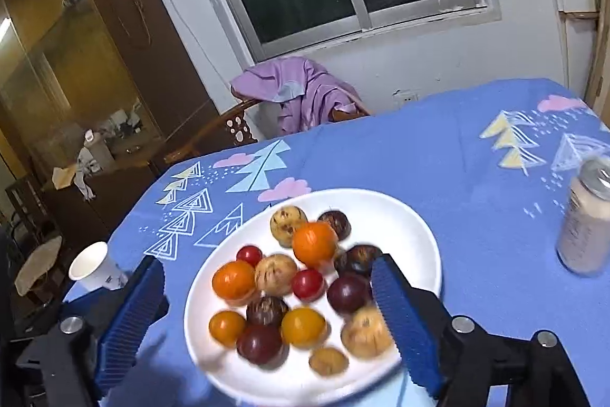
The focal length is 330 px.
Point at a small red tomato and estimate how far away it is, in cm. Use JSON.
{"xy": [307, 284], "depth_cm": 28.9}
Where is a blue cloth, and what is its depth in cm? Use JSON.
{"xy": [494, 219], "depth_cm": 28.1}
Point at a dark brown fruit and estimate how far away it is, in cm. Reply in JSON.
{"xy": [265, 310], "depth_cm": 28.0}
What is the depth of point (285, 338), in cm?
24.9
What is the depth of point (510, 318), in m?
0.194
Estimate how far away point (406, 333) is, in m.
0.079
